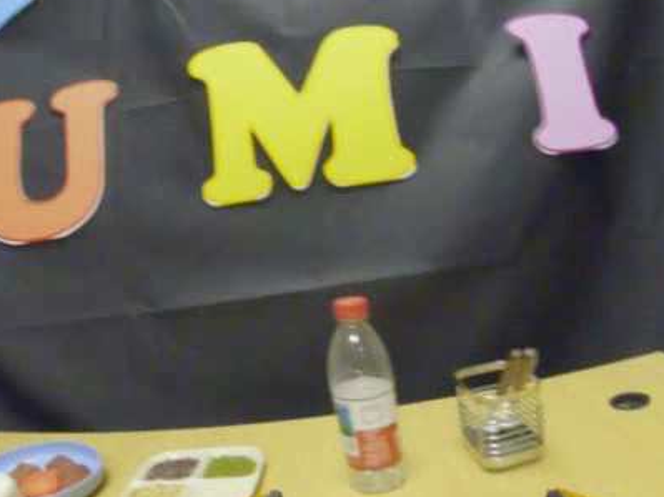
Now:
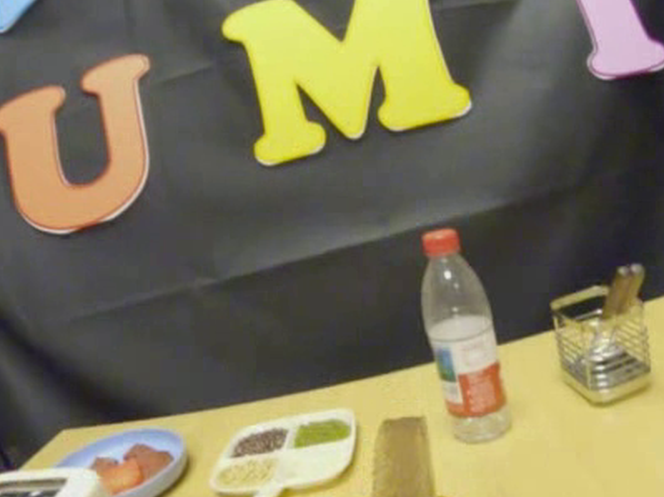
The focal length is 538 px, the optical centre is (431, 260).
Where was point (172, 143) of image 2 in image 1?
[127, 172]
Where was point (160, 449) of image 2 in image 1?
[79, 463]
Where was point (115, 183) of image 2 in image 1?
[69, 203]
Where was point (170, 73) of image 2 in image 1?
[135, 103]
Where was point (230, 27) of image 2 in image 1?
[196, 65]
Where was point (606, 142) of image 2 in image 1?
[543, 215]
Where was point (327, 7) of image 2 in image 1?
[290, 56]
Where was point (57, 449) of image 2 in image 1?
out of view
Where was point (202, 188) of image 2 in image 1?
[149, 219]
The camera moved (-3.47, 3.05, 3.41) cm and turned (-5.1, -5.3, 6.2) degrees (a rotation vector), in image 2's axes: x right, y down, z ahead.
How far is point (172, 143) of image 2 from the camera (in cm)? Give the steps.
In image 1: (127, 172)
Lens distortion: too large to triangulate
Estimated depth: about 79.9 cm
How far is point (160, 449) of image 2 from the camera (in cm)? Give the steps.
In image 1: (79, 463)
Lens distortion: too large to triangulate
Estimated depth: about 57.0 cm
